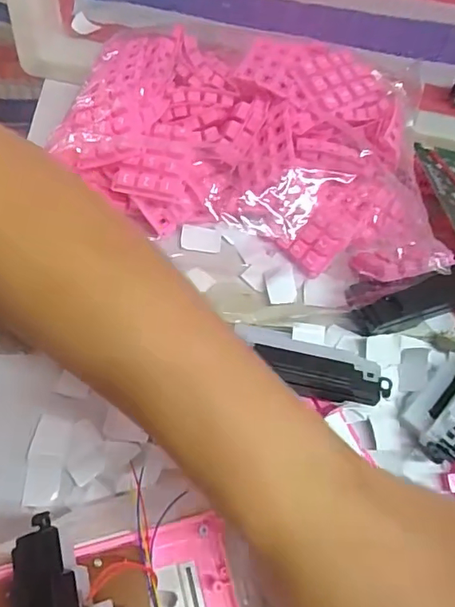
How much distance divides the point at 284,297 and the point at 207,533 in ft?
0.519

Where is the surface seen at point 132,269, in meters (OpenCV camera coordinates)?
(-0.040, -0.015, 0.208)

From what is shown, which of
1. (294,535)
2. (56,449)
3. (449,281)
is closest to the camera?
(294,535)

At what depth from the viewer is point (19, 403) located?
319 mm

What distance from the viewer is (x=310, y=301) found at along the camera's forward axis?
0.374 metres

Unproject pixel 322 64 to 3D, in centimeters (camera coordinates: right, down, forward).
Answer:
(7.2, -18.2, 37.5)

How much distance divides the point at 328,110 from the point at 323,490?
0.913ft

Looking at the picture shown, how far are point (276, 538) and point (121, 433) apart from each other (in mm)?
149

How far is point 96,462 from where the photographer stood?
1.005ft

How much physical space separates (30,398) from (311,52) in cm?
32.3

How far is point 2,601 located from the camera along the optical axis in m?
0.240

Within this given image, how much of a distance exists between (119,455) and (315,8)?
51.0cm

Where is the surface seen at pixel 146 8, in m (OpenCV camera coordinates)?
(-0.083, -0.306, 0.490)

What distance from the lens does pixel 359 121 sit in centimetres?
38.7

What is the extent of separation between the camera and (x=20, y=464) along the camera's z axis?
301mm

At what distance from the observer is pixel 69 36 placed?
455 millimetres

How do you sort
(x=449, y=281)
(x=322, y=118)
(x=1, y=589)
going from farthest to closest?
(x=322, y=118) → (x=449, y=281) → (x=1, y=589)

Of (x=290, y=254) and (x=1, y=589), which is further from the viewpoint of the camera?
(x=290, y=254)

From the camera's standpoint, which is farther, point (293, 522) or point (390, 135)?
point (390, 135)

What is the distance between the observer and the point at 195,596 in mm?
264

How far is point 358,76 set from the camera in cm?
38.4

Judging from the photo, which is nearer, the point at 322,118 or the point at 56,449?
the point at 56,449
